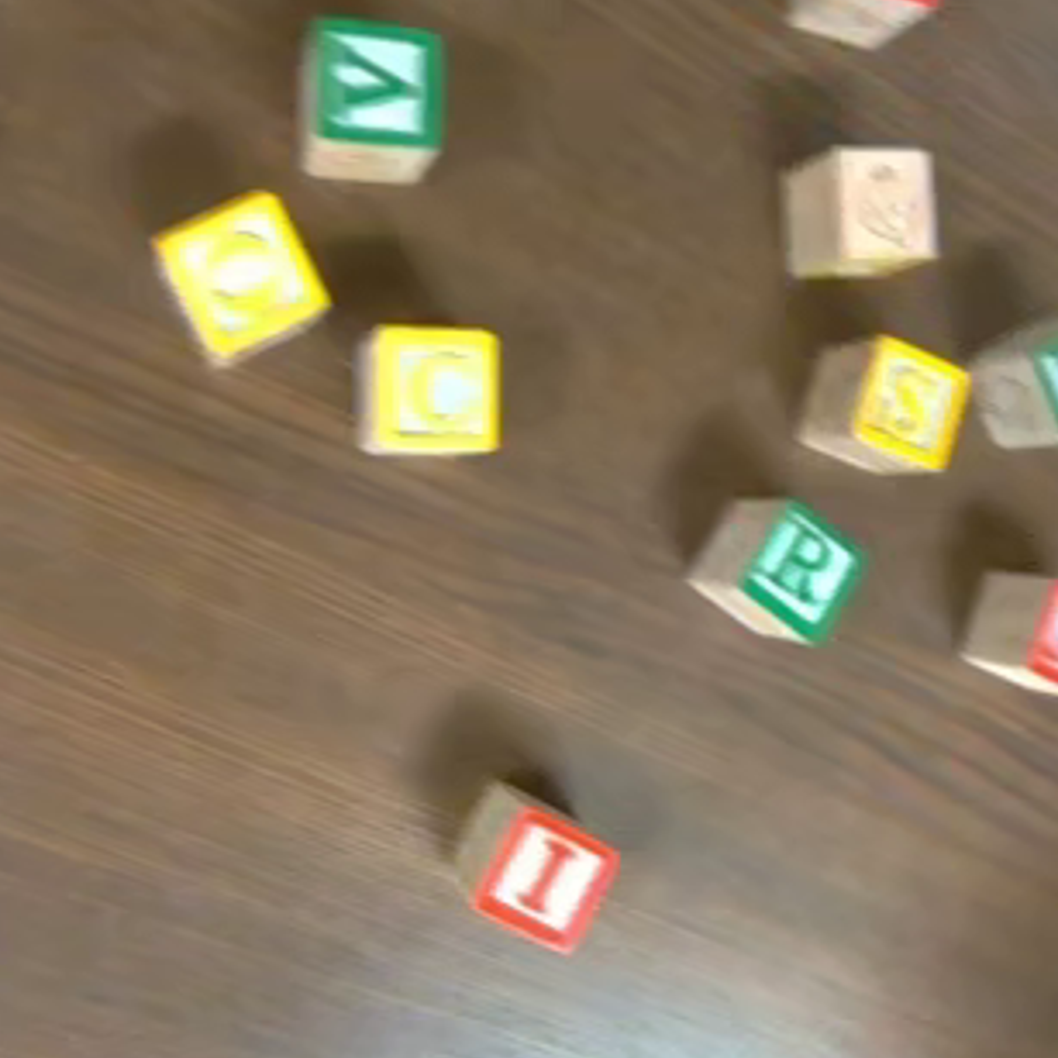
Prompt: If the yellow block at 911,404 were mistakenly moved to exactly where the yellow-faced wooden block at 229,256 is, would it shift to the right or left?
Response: Left

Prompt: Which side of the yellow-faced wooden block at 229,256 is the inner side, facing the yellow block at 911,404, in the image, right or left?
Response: Right

